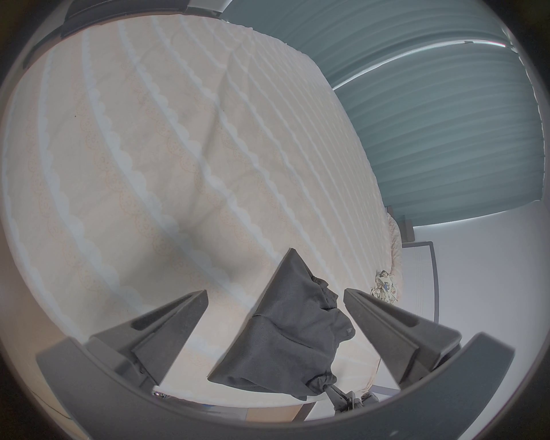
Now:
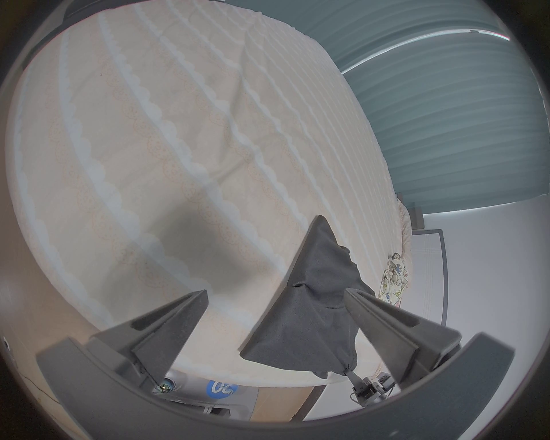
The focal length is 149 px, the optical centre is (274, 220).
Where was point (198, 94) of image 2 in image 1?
[170, 136]
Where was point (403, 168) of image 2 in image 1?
[393, 182]
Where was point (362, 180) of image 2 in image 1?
[348, 202]
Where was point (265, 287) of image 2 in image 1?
[238, 325]
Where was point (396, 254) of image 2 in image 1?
[384, 272]
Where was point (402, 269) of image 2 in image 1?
[390, 286]
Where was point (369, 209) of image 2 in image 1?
[355, 231]
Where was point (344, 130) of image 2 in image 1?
[330, 152]
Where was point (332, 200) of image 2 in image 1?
[312, 231]
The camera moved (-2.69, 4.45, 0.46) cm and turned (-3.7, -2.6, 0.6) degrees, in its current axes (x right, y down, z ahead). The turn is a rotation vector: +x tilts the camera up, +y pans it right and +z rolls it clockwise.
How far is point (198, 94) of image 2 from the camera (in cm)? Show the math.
In image 1: (170, 136)
Lens distortion: too large to triangulate
Estimated depth ~ 13.4 cm
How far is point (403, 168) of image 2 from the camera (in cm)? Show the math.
In image 1: (393, 182)
Lens distortion: too large to triangulate
Estimated depth ~ 122.3 cm
